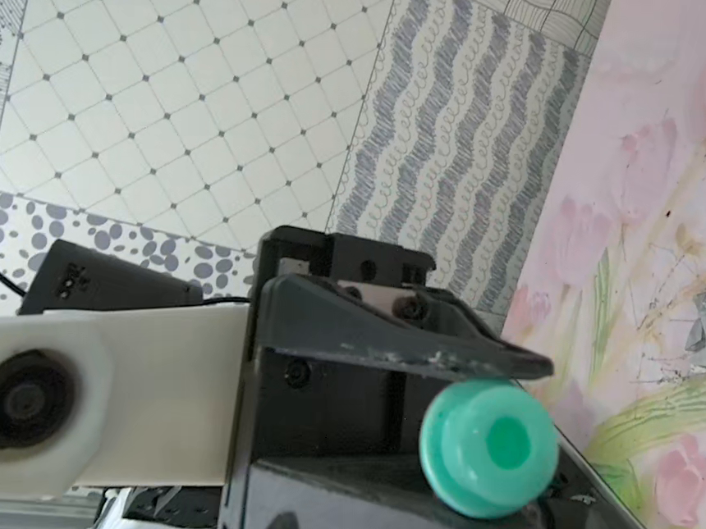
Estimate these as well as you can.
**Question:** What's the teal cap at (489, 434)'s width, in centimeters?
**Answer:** 2.5 centimeters

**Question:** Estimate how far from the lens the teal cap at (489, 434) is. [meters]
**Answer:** 0.095 meters

